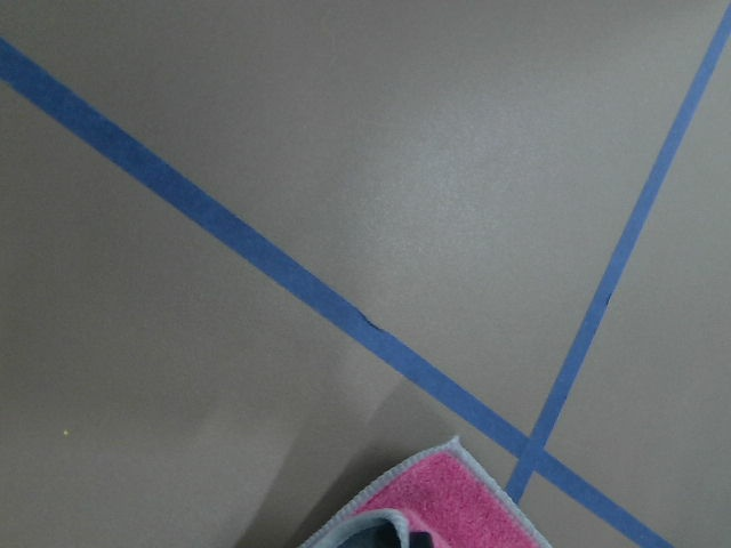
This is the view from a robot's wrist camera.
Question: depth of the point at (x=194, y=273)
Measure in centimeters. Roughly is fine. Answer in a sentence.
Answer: Seen from the camera, the point at (x=194, y=273) lies at a depth of 18 cm.

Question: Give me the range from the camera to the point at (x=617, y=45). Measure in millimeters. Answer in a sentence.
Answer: Looking through the camera, the point at (x=617, y=45) is about 267 mm away.

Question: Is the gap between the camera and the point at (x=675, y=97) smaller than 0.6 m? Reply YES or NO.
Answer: YES

